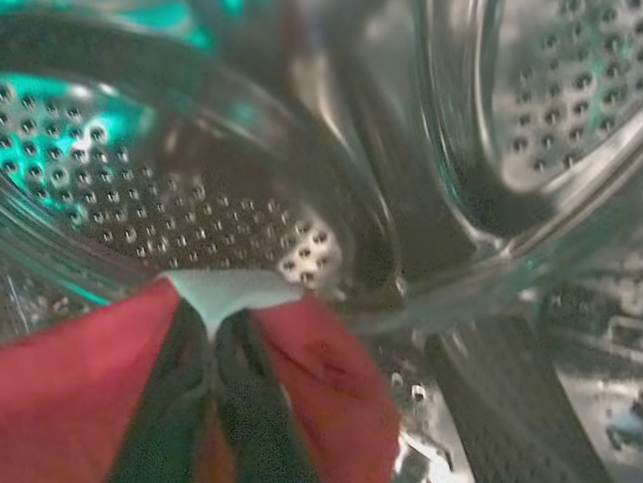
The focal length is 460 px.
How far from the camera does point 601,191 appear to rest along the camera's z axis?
30.8 cm

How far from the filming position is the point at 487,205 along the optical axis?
32.3cm

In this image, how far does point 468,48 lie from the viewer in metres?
0.27

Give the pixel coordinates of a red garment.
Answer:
(30, 427)

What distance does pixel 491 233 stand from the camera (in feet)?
1.09

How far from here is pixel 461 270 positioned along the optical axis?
34.1 cm

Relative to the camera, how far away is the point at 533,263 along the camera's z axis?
1.069 ft

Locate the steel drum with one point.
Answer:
[152,201]

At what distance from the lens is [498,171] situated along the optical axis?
310 millimetres
